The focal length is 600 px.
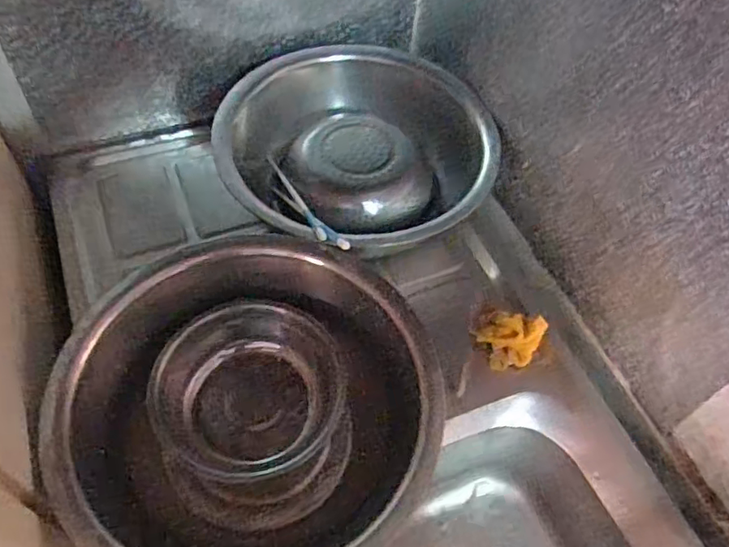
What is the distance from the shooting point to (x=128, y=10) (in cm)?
72.0

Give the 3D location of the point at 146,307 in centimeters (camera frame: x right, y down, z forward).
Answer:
(-21.4, 3.3, 59.4)

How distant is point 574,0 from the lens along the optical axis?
0.583 meters

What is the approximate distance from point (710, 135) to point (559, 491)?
17.81 inches

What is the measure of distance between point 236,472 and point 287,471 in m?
0.051

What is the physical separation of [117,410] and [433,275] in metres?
0.395

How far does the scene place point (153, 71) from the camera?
0.795m

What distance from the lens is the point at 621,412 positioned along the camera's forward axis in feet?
2.299

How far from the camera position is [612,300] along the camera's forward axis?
0.654 m

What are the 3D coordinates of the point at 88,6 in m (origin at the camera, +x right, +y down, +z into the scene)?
(-0.318, -0.308, 0.696)

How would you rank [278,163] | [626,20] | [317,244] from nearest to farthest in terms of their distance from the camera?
[626,20] → [317,244] → [278,163]

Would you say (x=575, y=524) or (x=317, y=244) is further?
(x=575, y=524)

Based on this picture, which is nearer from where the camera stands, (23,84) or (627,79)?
(627,79)

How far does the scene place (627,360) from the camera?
65.4 centimetres

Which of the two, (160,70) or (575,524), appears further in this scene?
(160,70)

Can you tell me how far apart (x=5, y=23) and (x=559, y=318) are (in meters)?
0.742

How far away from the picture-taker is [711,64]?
46.1cm

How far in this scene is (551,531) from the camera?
2.387 feet

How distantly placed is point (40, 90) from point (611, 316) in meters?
0.734

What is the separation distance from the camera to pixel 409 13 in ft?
2.891

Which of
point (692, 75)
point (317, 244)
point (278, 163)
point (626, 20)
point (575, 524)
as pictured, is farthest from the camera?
point (278, 163)

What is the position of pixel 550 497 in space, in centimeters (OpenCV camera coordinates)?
(22.7, 27.2, 73.5)

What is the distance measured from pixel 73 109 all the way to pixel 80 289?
0.821 ft
